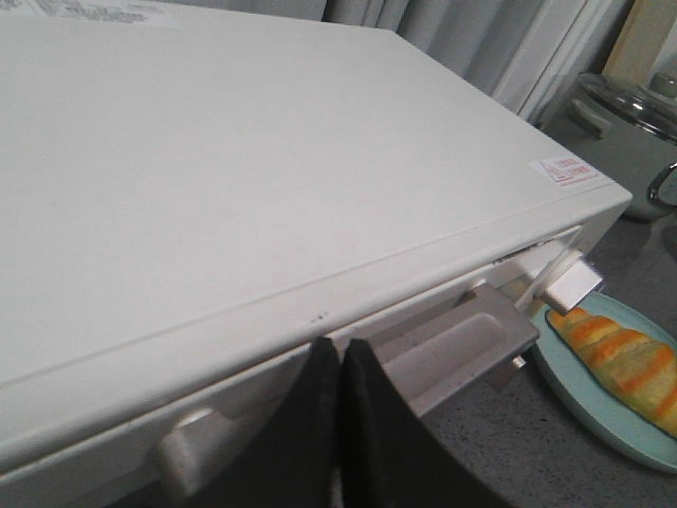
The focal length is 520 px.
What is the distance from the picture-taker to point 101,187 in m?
0.140

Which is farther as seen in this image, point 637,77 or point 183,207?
point 637,77

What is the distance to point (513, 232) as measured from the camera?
0.644ft

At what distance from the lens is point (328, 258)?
0.147 m

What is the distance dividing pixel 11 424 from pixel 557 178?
9.37 inches

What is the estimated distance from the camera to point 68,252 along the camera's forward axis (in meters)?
0.119

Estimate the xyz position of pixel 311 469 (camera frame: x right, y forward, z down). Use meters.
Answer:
(-0.004, 0.068, 0.030)

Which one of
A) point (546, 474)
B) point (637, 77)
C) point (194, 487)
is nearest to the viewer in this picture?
point (194, 487)

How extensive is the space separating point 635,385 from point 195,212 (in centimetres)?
41.9

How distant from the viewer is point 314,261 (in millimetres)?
144

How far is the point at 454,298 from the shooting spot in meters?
0.180

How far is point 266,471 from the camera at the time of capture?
67mm

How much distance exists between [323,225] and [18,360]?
8.6 centimetres

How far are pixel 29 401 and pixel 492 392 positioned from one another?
0.376m

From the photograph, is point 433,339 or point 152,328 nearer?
point 152,328

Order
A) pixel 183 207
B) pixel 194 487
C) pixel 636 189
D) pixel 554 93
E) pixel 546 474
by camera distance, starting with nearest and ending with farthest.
pixel 194 487 < pixel 183 207 < pixel 546 474 < pixel 636 189 < pixel 554 93

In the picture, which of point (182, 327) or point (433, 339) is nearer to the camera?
point (182, 327)

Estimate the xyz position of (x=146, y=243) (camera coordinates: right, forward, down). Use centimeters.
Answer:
(-4.7, 12.9, 0.3)

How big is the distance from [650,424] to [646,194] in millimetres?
378

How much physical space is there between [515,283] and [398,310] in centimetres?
9.7

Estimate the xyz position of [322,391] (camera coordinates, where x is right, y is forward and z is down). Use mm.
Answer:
(-3, 89, 27)

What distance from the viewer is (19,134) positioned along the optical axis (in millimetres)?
146

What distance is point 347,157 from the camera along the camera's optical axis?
199 millimetres
